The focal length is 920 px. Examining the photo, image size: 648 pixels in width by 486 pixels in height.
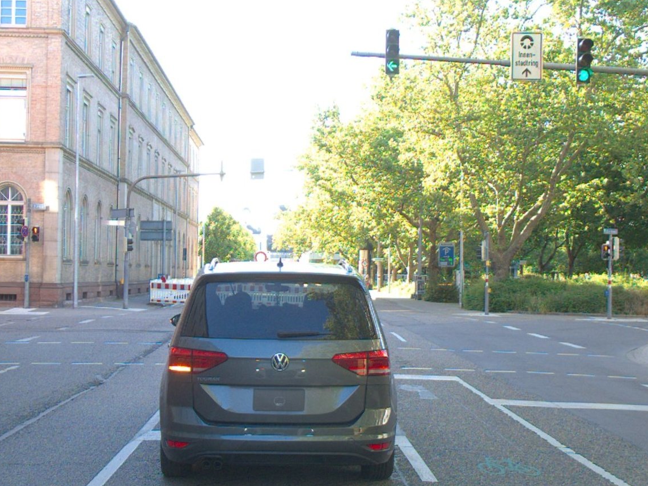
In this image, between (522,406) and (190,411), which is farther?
(522,406)

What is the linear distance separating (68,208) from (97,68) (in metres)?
7.14

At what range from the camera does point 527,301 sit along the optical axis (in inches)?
1626

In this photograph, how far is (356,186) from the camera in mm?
64702

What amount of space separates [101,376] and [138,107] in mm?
39854

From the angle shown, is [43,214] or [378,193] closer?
[43,214]

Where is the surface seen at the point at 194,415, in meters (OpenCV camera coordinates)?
(-0.87, 1.10, 6.04)

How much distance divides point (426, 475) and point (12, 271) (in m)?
30.5

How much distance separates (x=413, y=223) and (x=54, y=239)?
3151 cm

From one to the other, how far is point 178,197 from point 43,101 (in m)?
37.3

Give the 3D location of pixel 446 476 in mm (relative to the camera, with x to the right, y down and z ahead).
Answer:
(947, 1724, 7106)

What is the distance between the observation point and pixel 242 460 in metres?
6.10

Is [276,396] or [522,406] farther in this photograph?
[522,406]

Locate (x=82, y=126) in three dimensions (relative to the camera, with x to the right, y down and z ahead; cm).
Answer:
(-1030, -474, 3880)

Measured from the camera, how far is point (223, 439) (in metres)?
5.95

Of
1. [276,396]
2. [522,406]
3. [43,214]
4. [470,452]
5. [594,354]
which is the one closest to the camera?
[276,396]

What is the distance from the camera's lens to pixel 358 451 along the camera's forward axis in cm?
601

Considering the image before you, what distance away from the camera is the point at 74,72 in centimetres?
3721

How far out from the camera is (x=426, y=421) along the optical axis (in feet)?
32.0

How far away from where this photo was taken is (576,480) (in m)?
7.14

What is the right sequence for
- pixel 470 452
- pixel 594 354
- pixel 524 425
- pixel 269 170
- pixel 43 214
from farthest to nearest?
pixel 269 170, pixel 43 214, pixel 594 354, pixel 524 425, pixel 470 452

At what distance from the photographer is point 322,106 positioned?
62.4 metres

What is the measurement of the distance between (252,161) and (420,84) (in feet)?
26.1
